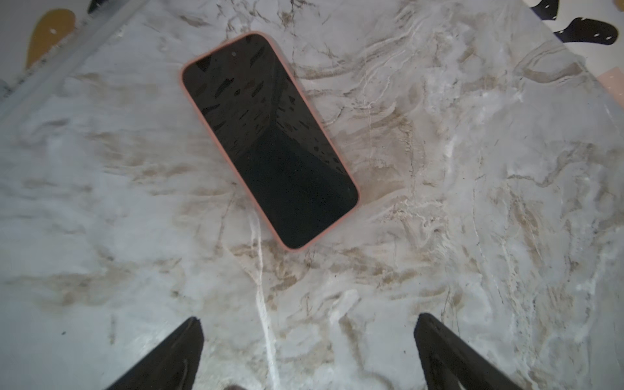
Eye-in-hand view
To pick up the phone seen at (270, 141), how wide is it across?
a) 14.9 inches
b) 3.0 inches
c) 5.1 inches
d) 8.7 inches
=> b
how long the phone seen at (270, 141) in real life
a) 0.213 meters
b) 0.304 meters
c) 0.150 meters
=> c
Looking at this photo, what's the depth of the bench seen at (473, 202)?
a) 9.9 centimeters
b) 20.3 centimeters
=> b
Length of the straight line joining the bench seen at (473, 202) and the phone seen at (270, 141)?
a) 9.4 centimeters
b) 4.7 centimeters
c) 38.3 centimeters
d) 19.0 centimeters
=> d
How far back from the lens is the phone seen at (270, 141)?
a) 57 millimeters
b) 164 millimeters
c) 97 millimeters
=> b
